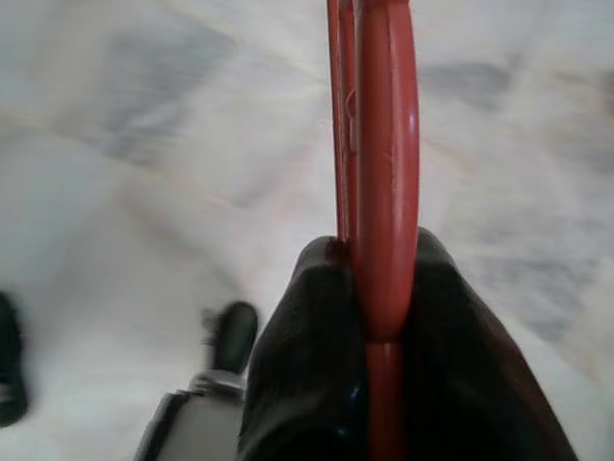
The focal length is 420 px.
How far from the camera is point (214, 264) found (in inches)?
25.82

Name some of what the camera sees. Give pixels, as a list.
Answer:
- red hanger (382,159)

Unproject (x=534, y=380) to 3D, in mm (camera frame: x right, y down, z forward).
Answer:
(31, 21, 58)

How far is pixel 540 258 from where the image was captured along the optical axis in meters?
0.806

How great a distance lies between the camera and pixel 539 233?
31.61 inches

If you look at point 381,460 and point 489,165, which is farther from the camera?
point 489,165

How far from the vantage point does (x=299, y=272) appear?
0.071 metres

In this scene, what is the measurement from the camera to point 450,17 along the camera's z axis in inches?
29.42

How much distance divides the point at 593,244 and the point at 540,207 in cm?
14.5

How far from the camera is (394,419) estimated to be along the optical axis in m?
0.062

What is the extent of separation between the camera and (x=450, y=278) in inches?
2.63

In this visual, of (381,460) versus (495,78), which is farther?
(495,78)

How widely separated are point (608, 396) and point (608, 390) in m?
0.013

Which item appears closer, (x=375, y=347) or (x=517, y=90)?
(x=375, y=347)

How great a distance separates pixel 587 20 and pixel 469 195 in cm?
41.3

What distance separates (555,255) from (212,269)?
25.50 inches

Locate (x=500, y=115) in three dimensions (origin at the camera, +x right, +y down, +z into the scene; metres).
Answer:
(0.357, -0.213, 0.775)

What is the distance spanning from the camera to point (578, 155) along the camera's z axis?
0.815 m
